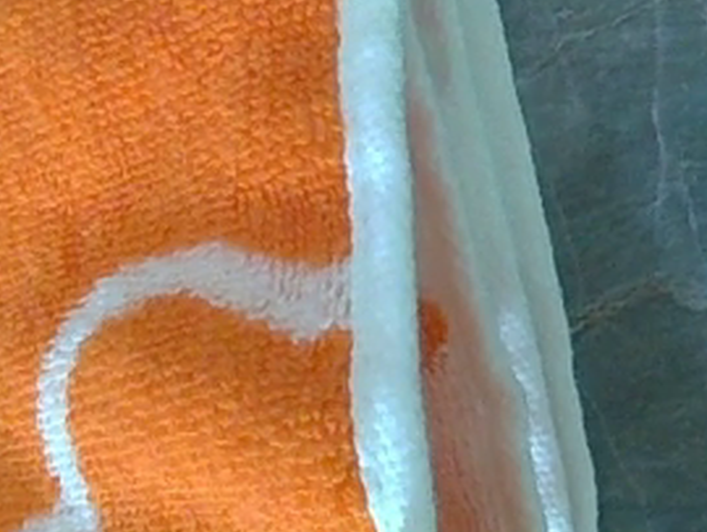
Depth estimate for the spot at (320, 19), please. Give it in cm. 11cm
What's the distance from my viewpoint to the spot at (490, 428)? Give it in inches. 4in
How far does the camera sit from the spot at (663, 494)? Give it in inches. 5in
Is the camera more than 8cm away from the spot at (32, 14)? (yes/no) yes
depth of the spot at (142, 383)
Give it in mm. 113mm
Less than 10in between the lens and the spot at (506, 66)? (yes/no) yes
